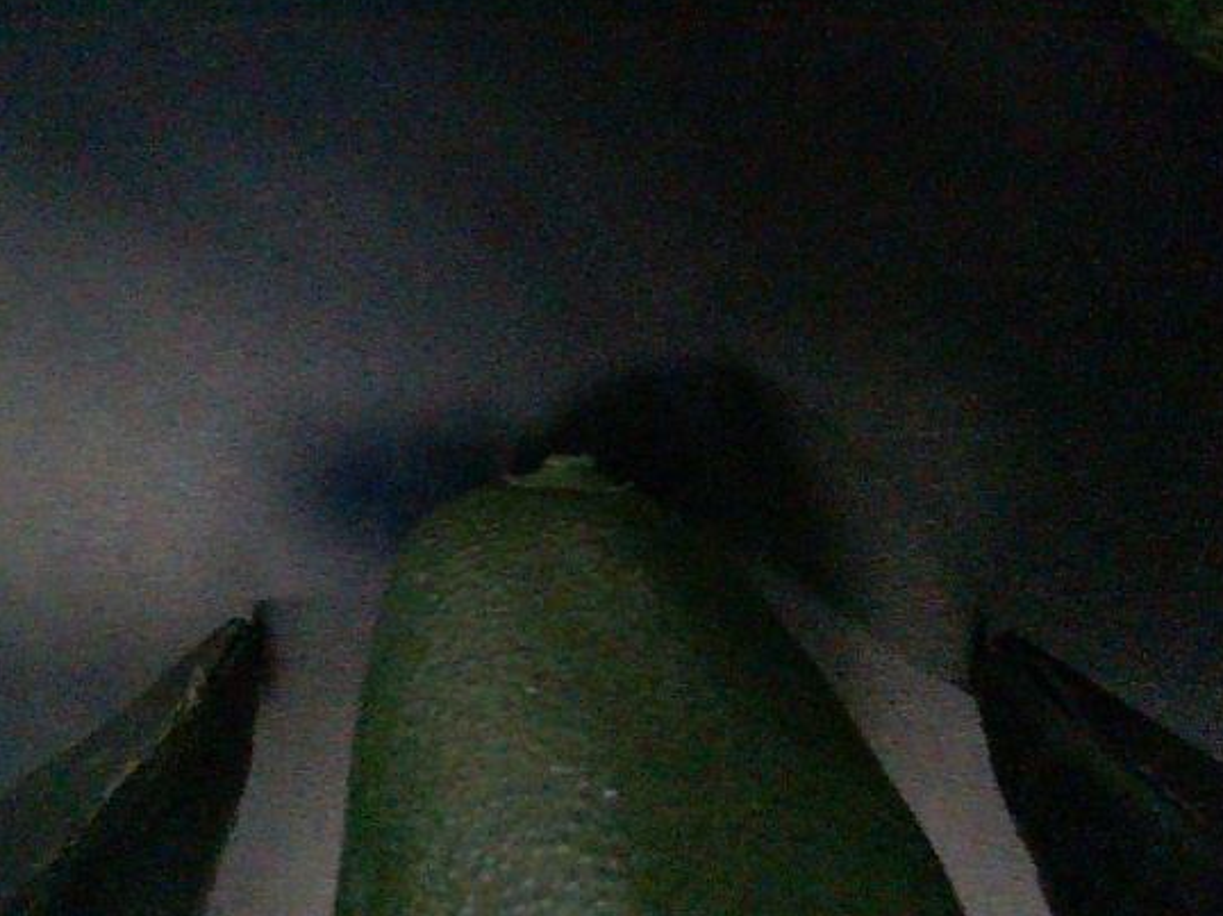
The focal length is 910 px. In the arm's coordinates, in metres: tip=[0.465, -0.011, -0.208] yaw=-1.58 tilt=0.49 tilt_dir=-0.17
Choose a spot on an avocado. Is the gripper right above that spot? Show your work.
Avocado: pixel (612, 812)
Going straight down, the gripper lands at: (614, 658)
Error right in the image ≈ -0.007 m
Error up in the image ≈ 0.002 m
Image right, in the arm's axes = (cos(yaw), sin(yaw)) = (cos(-1.58), sin(-1.58)) = (-0.009, -1.000)
Image up, in the arm's axes = (-sin(yaw), cos(yaw)) = (1.000, -0.009)
Move = error right × image right + error up × image up = -0.007 × (-0.009, -1.000) + 0.002 × (1.000, -0.009) = (0.002, 0.007) m
New position = tip + move = (0.465, -0.011) + (0.002, 0.007) = (0.467, -0.004) m
Distance to move = √(0.002² + 0.007²) = 0.007 m
Lined up (within 0.02 m)? 0.007 < 0.02, so yes
